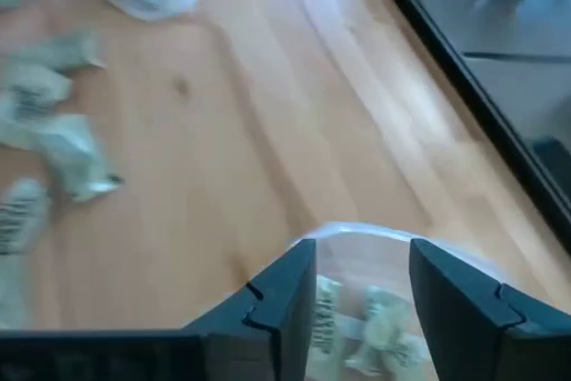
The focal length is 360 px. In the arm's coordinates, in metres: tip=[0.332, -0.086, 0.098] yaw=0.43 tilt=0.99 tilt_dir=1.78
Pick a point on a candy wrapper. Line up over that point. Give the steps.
Candy wrapper: pixel (70, 149)
Where the gripper would land: (291, 339)
Offset right in the picture: about -0.134 m
Offset up in the picture: about 0.086 m
Picture right, in the arm's axes = (cos(yaw), sin(yaw)) = (cos(0.43), sin(0.43)) = (0.909, 0.417)
Picture up, in the arm's axes = (-sin(yaw), cos(yaw)) = (-0.417, 0.909)
Move = offset right * picture right + offset up * picture up = -0.134 * (0.909, 0.417) + 0.086 * (-0.417, 0.909) = (-0.158, 0.022) m
Target = tip + move = (0.332, -0.086) + (-0.158, 0.022) = (0.174, -0.064) m
Length of the move = sqrt((-0.158)^2 + 0.022^2) = 0.160 m
Lined up before the move (within 0.02 m)? 0.160 >= 0.02, so no
